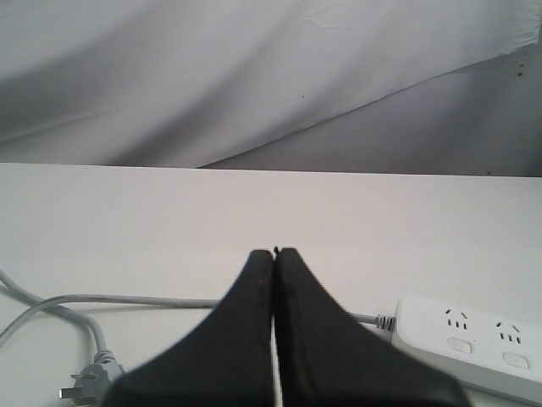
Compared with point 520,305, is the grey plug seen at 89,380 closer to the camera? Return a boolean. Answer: True
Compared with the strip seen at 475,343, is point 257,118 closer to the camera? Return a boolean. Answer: False
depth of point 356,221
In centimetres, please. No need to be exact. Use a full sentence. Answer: The depth of point 356,221 is 56 cm.
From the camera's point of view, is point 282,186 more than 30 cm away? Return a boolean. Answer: True
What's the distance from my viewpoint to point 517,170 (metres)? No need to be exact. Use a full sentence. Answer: Relative to the camera, point 517,170 sits at a depth of 0.95 m.
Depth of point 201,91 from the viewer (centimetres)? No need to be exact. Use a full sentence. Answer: Relative to the camera, point 201,91 sits at a depth of 80 cm.
